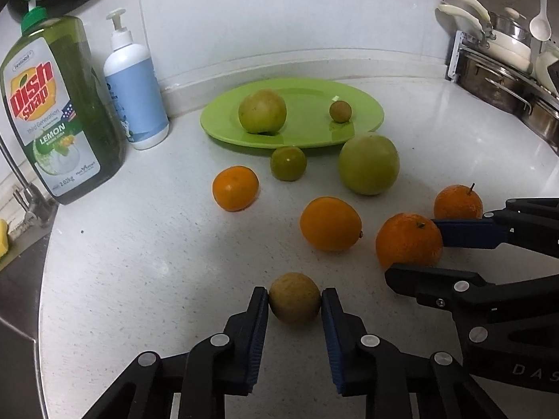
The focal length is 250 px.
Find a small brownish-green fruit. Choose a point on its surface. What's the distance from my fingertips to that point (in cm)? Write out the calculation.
Where the fingertips would meet: pixel (293, 296), depth ≈ 13.1 cm
Small brownish-green fruit: pixel (293, 294), depth ≈ 11.3 cm
Forward = object depth - fingertip depth = 11.3 - 13.1 = -1.8 cm
Right of the fingertips ≈ 0.0 cm
Down from the fingertips ≈ -0.6 cm
Straight-line distance = √(forward² + right² + down²) = √((-1.8)² + 0.0² + (-0.6)²) = 1.9 cm
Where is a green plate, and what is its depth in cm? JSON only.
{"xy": [309, 126], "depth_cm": 25.1}
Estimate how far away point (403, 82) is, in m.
0.414
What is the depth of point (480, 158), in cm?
23.6
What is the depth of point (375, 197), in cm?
18.7
